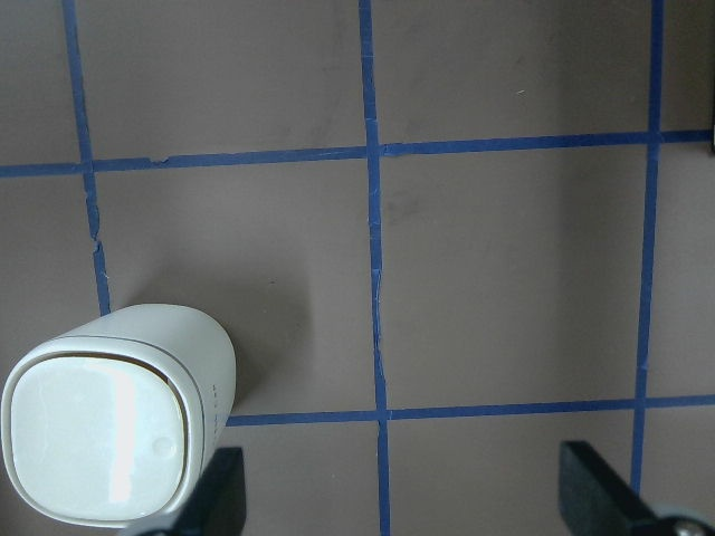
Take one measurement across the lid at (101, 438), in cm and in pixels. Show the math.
Real size ≈ 11.3 cm
Edge pixels: (11, 438), (183, 438)
Size in the image = 183 - 11 = 172 px
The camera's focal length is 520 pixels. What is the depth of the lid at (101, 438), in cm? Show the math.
Distance = focal length · real size / size in the image = 520 · 11.3 / 172 = 34.2 cm
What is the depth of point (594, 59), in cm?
42.1
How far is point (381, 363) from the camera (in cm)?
46.8
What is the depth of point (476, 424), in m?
0.478
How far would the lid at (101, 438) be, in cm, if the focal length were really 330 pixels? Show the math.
Distance = focal length · real size / size in the image = 330 · 11.3 / 172 = 21.7 cm
